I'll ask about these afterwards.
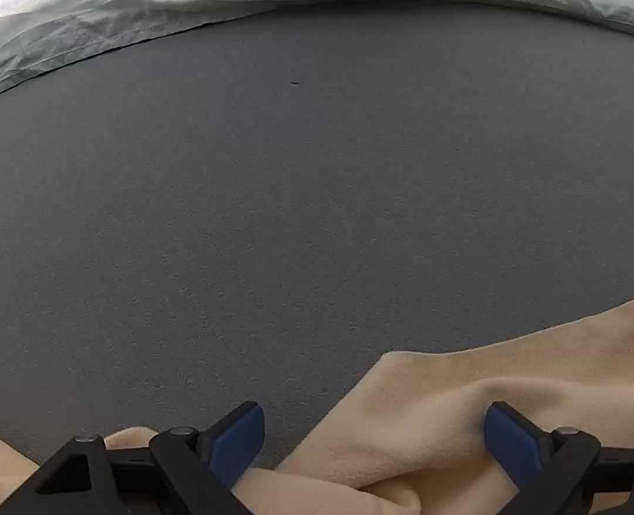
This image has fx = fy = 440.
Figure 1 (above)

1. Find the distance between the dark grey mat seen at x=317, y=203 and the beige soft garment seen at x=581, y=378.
Looks like 13.4 cm.
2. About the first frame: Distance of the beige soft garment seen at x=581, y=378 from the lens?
About 13.8 cm from the camera.
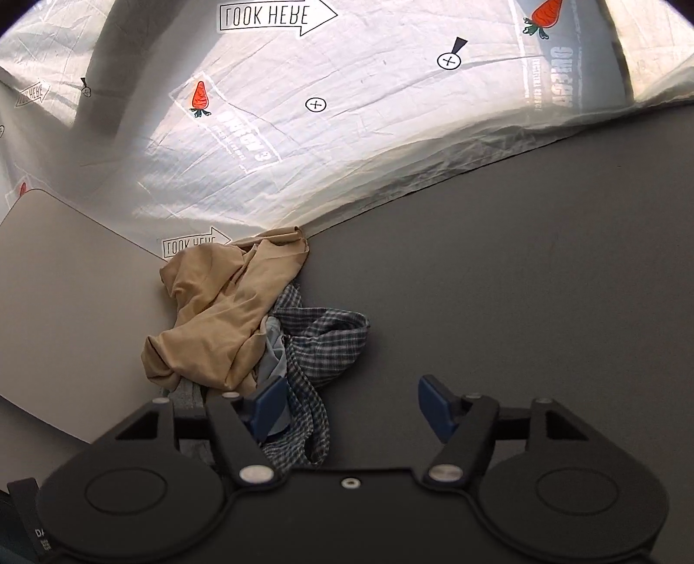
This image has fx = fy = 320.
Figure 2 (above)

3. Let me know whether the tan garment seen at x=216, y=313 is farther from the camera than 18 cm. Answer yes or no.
yes
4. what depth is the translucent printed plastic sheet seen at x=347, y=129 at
The translucent printed plastic sheet seen at x=347, y=129 sits about 43.3 cm away.
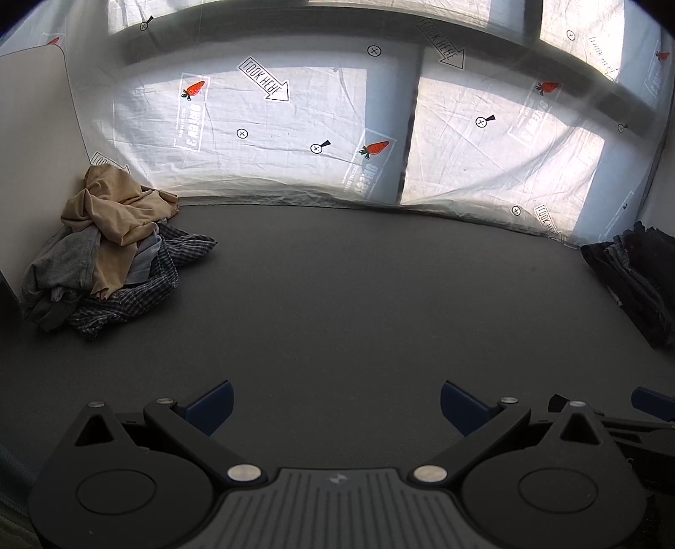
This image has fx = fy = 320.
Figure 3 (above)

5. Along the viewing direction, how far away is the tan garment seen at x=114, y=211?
Approximately 48.6 cm.
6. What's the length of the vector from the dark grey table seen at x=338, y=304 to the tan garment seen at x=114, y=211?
Around 47.8 cm.
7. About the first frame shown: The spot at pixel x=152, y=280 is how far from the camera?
Estimated at 18.6 cm.
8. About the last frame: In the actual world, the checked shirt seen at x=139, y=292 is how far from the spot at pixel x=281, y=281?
About 25.3 cm apart.
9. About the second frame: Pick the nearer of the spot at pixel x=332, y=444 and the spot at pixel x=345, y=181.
The spot at pixel x=332, y=444 is in front.
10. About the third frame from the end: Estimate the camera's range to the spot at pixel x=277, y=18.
Depth: 26.8 cm.
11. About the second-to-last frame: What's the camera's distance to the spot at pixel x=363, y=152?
That's 47.0 cm.
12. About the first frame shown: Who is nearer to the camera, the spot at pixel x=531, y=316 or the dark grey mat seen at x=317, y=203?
That would be the spot at pixel x=531, y=316.
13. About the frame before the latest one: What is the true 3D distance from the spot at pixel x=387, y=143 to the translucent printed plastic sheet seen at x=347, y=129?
It comes to 6.5 cm.
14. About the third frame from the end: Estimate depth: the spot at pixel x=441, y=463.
Approximately 12.4 cm.
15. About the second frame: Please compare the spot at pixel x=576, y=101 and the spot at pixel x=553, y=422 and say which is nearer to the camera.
That's the spot at pixel x=553, y=422.
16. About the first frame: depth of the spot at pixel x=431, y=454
12.3 cm from the camera.
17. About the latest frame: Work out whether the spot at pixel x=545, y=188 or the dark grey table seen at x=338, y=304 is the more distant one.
Looks like the spot at pixel x=545, y=188.
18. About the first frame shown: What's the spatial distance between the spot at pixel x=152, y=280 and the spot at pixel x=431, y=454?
Around 13.6 cm, point to point.
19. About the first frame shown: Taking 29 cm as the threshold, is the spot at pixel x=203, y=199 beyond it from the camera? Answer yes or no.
no
